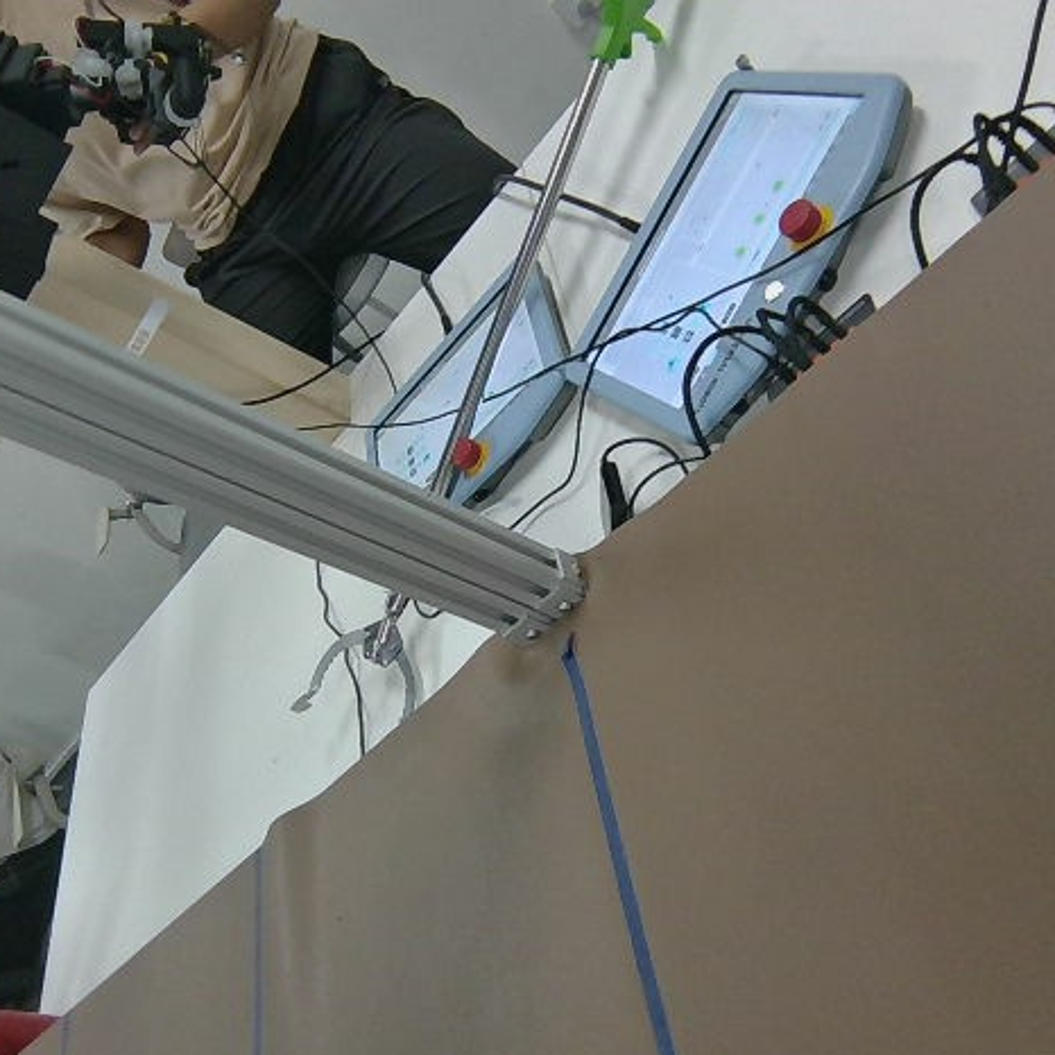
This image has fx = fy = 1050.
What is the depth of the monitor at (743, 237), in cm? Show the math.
Real size ≈ 29.0 cm
Opposite edges: (644, 417), (834, 75)
Size in the image = √((834 − 644)² + (417 − 75)²) = 391 px
Distance from the camera = focal length × real size ÷ size in the image = 1050 × 29.0 ÷ 391 = 77.9 cm
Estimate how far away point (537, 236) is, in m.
0.993
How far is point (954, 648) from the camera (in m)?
0.467
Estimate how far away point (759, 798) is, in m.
0.520
